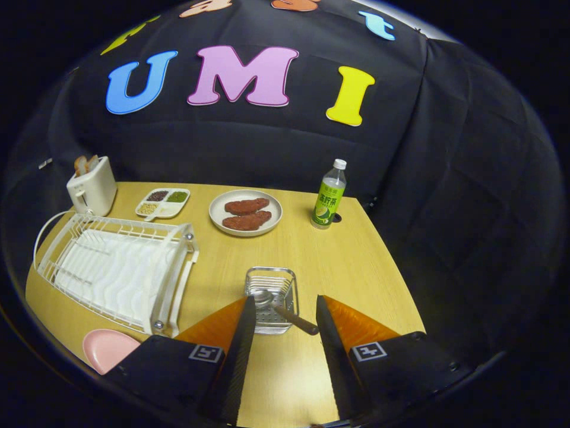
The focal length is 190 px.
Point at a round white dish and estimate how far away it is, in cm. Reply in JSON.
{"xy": [246, 213], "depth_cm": 51.1}
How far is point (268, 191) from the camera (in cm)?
65.4
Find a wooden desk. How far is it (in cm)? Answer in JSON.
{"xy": [342, 261], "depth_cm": 43.8}
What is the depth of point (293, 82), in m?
0.496
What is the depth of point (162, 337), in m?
0.065
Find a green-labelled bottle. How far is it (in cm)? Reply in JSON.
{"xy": [329, 195], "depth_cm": 46.0}
